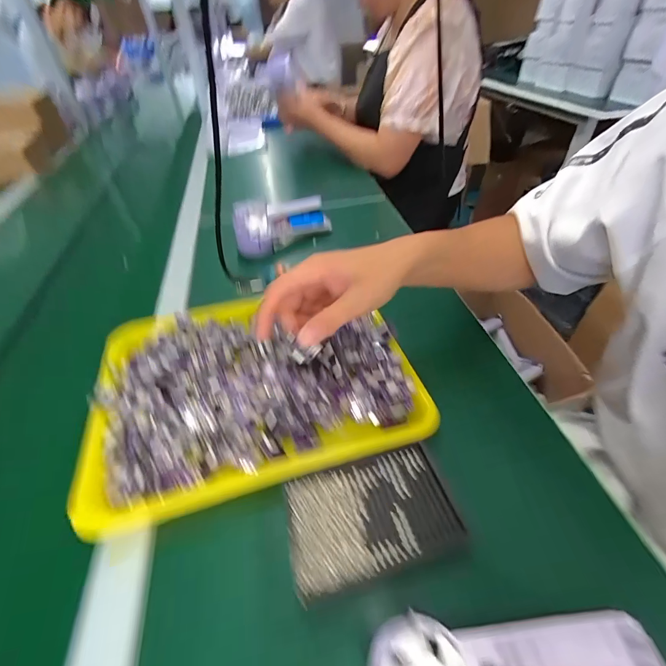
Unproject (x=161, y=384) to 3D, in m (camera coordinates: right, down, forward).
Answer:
(-0.180, 0.054, 0.364)

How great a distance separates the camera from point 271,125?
1083mm

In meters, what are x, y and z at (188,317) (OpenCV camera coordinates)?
(-0.186, -0.019, 0.446)

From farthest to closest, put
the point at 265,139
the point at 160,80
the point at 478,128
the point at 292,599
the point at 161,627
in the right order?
the point at 160,80 > the point at 478,128 > the point at 265,139 > the point at 292,599 > the point at 161,627

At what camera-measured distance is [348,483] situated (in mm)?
310

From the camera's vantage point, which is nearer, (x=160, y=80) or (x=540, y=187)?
(x=540, y=187)

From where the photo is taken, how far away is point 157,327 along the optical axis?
428 millimetres

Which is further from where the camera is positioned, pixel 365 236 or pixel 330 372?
pixel 365 236

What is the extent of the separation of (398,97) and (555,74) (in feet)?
2.77

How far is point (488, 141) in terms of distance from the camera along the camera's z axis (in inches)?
60.34

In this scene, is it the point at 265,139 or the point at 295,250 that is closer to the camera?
the point at 295,250

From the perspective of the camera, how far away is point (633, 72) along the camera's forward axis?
1053 millimetres

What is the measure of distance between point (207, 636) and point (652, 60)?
1672 millimetres

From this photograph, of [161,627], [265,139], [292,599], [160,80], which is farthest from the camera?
[160,80]

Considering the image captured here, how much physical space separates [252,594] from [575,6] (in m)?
1.78

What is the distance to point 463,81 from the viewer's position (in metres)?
0.79

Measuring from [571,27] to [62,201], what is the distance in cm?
179.2

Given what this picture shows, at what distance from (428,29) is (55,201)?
115.9 centimetres

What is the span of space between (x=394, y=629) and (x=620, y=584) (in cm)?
32.9

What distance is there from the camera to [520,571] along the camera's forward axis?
1.387 ft

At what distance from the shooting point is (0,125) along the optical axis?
1.08 metres

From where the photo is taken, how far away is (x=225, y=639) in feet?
1.32

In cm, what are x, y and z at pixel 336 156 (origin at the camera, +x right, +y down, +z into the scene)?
(1.1, -46.8, 92.4)
